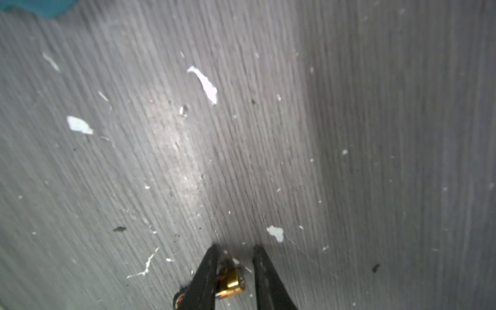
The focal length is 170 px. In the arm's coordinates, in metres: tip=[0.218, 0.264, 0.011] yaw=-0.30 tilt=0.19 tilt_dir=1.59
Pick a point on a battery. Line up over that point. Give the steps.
Battery: pixel (232, 281)
Spot straight below the gripper: (235, 253)
Gap right in the picture: about -0.002 m
Gap up in the picture: about -0.012 m
Picture right, in the arm's axes = (cos(yaw), sin(yaw)) = (cos(-0.30), sin(-0.30)) = (0.955, -0.296)
Picture up, in the arm's axes = (-sin(yaw), cos(yaw)) = (0.296, 0.955)
Move = gap right * picture right + gap up * picture up = -0.002 * (0.955, -0.296) + (-0.012) * (0.296, 0.955) = (-0.005, -0.011) m
New position = tip + move = (0.218, 0.264) + (-0.005, -0.011) = (0.213, 0.253) m
Distance to move = sqrt((-0.005)^2 + (-0.011)^2) = 0.012 m
Lined up before the move (within 0.02 m)? 0.012 < 0.02, so yes
